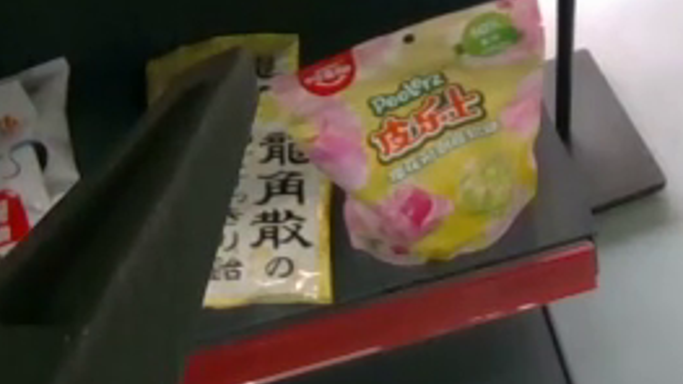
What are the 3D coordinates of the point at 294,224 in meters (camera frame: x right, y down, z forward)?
(-0.030, 0.025, 0.680)

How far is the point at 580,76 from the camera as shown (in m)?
1.36

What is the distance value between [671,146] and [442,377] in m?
0.56

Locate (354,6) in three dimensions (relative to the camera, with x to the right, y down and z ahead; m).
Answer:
(0.015, -0.173, 0.807)

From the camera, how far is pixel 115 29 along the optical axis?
79.7 centimetres

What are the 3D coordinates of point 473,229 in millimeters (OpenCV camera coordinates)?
(102, 29, 641)

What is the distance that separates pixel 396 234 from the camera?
0.63 meters

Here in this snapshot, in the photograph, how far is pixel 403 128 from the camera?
56.8 centimetres

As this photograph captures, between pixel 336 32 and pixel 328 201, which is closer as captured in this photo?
pixel 328 201

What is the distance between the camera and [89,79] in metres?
0.82

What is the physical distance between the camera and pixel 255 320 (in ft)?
2.17

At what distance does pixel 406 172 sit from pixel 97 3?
34.3 cm

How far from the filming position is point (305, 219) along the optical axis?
0.68 metres

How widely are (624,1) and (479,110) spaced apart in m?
1.01

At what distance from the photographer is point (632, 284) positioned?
118.6 centimetres

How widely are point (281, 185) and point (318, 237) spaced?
56mm

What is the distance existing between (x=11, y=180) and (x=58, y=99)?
103 millimetres

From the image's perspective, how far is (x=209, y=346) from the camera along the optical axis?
0.66 metres

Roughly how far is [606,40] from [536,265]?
0.88 meters
